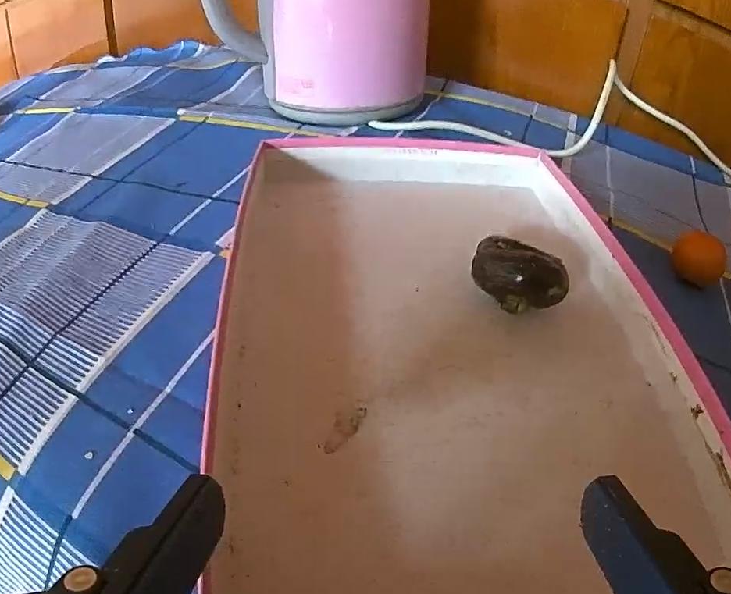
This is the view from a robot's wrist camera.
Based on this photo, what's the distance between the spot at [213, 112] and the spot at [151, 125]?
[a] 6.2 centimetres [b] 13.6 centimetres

[a] 6.2 centimetres

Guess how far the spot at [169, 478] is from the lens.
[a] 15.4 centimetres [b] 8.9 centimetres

[a] 15.4 centimetres

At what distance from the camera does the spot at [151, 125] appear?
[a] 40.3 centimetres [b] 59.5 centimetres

[a] 40.3 centimetres

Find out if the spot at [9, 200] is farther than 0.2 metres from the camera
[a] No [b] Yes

[b] Yes

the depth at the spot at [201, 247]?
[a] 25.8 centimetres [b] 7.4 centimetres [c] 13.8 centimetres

[a] 25.8 centimetres

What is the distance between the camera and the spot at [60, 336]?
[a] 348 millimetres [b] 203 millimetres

[b] 203 millimetres

